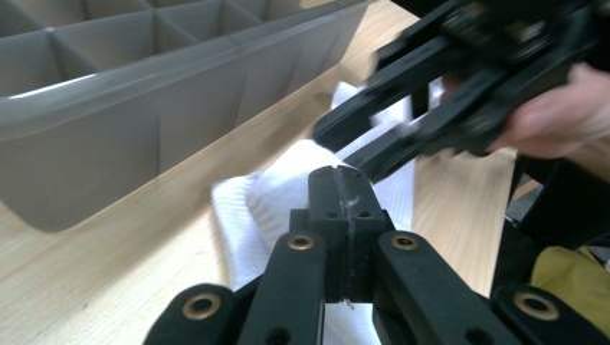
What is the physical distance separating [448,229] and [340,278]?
17.1 cm

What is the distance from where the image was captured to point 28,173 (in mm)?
105

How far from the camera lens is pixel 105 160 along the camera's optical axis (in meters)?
0.129

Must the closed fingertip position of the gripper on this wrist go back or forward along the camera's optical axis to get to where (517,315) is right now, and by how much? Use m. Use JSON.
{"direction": "back", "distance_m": 0.062}

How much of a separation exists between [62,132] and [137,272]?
70 mm

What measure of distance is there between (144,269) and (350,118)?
0.125 meters

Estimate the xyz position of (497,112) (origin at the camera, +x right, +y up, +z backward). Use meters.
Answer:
(0.084, 0.026, -0.136)

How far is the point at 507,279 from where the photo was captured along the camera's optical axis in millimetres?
269

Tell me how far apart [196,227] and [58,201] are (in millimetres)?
60

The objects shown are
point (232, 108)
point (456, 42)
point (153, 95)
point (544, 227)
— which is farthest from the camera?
point (544, 227)

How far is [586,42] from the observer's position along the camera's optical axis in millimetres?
136

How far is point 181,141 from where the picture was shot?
0.168 metres

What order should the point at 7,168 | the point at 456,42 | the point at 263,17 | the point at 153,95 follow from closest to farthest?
the point at 7,168, the point at 153,95, the point at 456,42, the point at 263,17

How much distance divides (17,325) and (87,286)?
0.023 m

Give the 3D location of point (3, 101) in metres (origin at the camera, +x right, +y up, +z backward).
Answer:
(-0.080, 0.019, -0.082)

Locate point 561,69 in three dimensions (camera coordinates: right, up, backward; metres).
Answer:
(0.114, 0.046, -0.138)

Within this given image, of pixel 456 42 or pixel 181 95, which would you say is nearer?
pixel 181 95

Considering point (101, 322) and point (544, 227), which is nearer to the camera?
point (101, 322)

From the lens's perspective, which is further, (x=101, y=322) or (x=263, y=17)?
(x=263, y=17)

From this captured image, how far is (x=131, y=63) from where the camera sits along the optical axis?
107 mm

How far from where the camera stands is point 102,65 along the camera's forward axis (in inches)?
7.04

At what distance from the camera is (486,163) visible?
0.958 ft

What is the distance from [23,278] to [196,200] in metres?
0.077

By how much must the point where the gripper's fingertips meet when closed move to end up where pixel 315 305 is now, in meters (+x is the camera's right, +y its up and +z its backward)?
(-0.008, -0.015, 0.061)

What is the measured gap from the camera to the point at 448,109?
0.467 ft

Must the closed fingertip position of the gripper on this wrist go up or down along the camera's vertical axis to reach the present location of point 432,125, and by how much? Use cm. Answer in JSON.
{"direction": "up", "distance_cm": 2.9}

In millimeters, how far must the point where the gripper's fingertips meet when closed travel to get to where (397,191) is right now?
113
